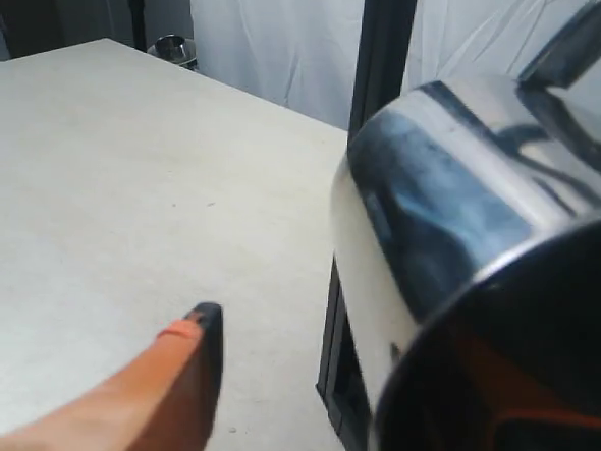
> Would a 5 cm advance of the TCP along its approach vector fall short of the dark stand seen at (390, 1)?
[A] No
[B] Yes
[B]
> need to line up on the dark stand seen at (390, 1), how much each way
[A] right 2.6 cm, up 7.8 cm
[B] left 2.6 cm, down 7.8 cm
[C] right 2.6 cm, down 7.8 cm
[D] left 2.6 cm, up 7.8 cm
[A]
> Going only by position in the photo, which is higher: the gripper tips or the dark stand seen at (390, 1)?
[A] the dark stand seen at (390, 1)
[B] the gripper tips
[A]
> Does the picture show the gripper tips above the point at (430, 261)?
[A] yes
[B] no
[B]
